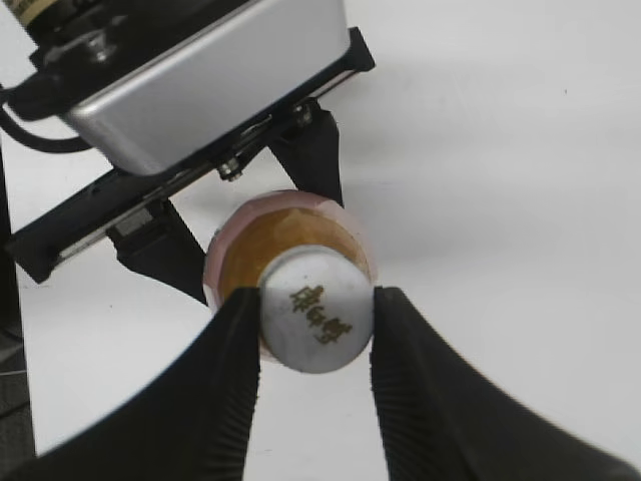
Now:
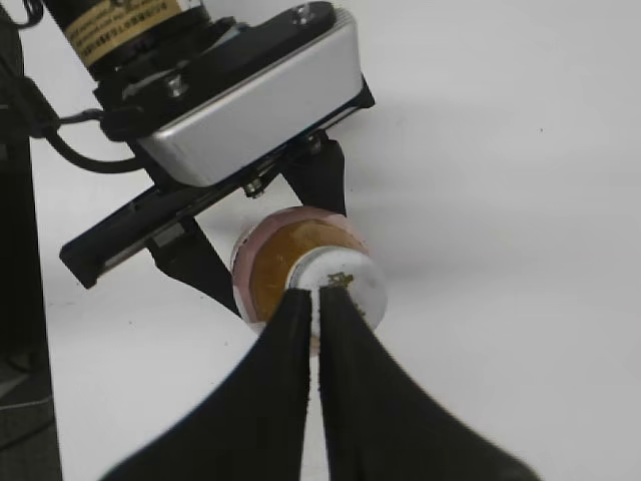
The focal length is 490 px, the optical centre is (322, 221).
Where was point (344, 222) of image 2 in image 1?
[334, 212]
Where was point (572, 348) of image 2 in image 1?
[592, 335]
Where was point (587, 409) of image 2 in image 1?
[605, 399]
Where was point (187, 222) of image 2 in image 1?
[156, 208]
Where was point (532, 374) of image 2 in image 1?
[547, 362]
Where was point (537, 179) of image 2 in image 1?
[562, 151]
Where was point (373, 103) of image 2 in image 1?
[373, 65]
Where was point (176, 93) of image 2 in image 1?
[101, 57]
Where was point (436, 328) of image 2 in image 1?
[444, 313]
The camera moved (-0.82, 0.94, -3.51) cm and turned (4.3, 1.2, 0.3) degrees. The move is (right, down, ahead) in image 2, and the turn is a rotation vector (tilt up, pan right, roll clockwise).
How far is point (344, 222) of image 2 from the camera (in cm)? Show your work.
In image 1: (334, 212)
Lens distortion: small
Corrected for the turn = (334, 212) rotated by (-4.3, -1.2, -0.3) degrees = (324, 249)
Shift in y = 249 - 222 = 27 px
Pixels from centre = 249 - 221 = 28 px
Depth = (focal length * move down - pixels from centre * move ahead) / shift = (490 * 0.94 - 28 * (-3.51)) / 27 = (460.6 - (-98.28)) / 27 = 558.88 / 27 = 20.7 cm
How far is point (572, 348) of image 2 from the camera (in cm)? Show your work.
In image 1: (592, 335)
Lens distortion: small
Corrected for the turn = (592, 335) rotated by (-4.3, -1.2, -0.3) degrees = (585, 372)
Shift in y = 372 - 348 = 24 px
Pixels from centre = 372 - 221 = 151 px
Depth = (focal length * move down - pixels from centre * move ahead) / shift = (490 * 0.94 - 151 * (-3.51)) / 24 = (460.6 - (-530.01)) / 24 = 990.61 / 24 = 41.3 cm
